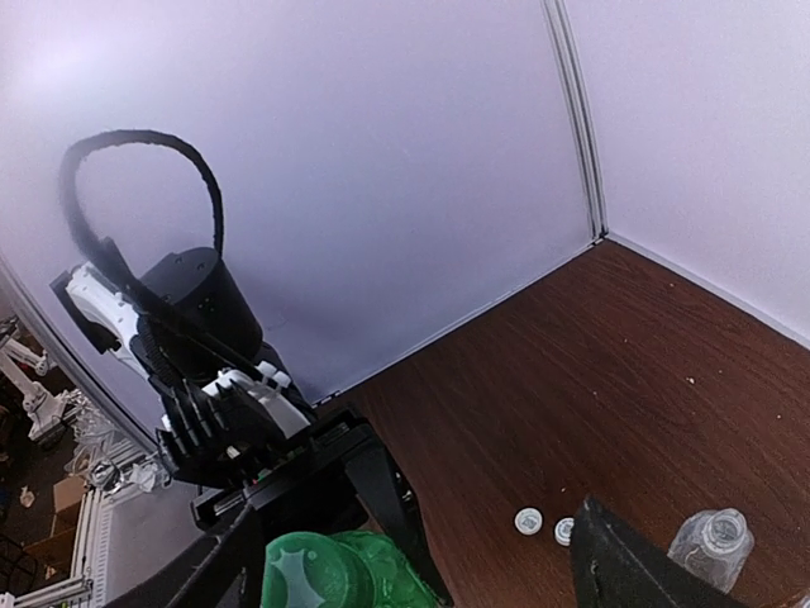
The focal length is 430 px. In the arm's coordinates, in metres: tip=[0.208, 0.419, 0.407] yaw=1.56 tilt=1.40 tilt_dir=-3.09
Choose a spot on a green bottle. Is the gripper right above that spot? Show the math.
Green bottle: pixel (358, 569)
Spot straight below the gripper: below the image
Gap right in the image ≈ -0.020 m
Gap up in the image ≈ -0.004 m
Image right, in the arm's axes = (cos(yaw), sin(yaw)) = (cos(1.56), sin(1.56)) = (0.011, 1.000)
Image up, in the arm's axes = (-sin(yaw), cos(yaw)) = (-1.000, 0.011)
Move = gap right · image right + gap up · image up = -0.020 · (0.011, 1.000) + (-0.004) · (-1.000, 0.011) = (0.004, -0.020) m
Target = tip + move = (0.208, 0.419) + (0.004, -0.020) = (0.212, 0.399) m
Distance to move = √(0.004² + (-0.020)²) = 0.02040 m
Lined up (within 0.02 m)? 0.02040 ≥ 0.02, so no
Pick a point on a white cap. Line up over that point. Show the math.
White cap: pixel (529, 518)
Spot straight below the gripper: below the image
Gap right in the image ≈ 0.004 m
Gap up in the image ≈ 0.182 m
Image right, in the arm's axes = (cos(yaw), sin(yaw)) = (cos(1.56), sin(1.56)) = (0.011, 1.000)
Image up, in the arm's axes = (-sin(yaw), cos(yaw)) = (-1.000, 0.011)
Move = gap right · image right + gap up · image up = 0.004 · (0.011, 1.000) + 0.182 · (-1.000, 0.011) = (-0.182, 0.006) m
Target = tip + move = (0.208, 0.419) + (-0.182, 0.006) = (0.026, 0.425) m
Distance to move = √((-0.182)² + 0.006²) = 0.182 m
Lined up before the move (within 0.02 m)? 0.182 ≥ 0.02, so no
